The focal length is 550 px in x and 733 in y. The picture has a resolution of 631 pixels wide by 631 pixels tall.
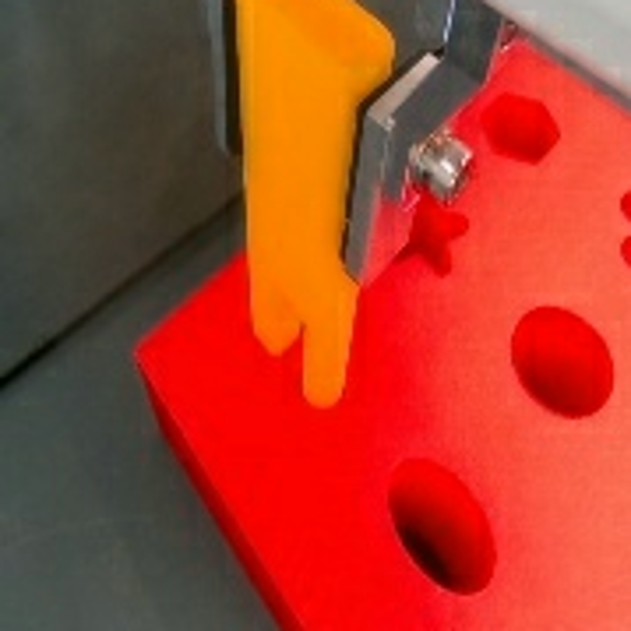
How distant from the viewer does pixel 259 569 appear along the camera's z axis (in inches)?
7.28

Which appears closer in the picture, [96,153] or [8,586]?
[8,586]

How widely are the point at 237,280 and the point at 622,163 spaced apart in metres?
0.175

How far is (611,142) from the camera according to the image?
0.260 m

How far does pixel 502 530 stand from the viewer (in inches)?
7.09

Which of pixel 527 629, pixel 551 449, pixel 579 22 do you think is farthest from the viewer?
pixel 551 449

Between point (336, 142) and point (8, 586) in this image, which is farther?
point (8, 586)

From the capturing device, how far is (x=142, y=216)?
271 mm

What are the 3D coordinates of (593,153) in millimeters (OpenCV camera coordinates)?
(125, -55, 257)

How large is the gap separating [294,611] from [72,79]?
0.202m

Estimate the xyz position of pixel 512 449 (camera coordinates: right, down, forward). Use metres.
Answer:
(0.066, 0.034, 0.192)

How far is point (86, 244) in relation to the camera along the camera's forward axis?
0.848 feet

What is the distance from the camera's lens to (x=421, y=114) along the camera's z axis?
108 mm

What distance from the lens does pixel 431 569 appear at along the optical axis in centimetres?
21.9

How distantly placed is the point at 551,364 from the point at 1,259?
0.242m

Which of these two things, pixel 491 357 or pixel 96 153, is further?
pixel 96 153

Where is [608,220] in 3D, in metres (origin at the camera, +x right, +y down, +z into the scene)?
(0.122, -0.030, 0.239)

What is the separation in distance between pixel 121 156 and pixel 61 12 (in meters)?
0.056

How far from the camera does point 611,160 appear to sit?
25.5 cm

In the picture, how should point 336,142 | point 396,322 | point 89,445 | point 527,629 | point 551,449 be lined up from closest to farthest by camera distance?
point 336,142, point 527,629, point 551,449, point 396,322, point 89,445

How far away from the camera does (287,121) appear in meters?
0.128

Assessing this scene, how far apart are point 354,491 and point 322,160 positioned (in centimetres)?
9.2

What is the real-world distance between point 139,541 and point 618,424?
0.599 feet
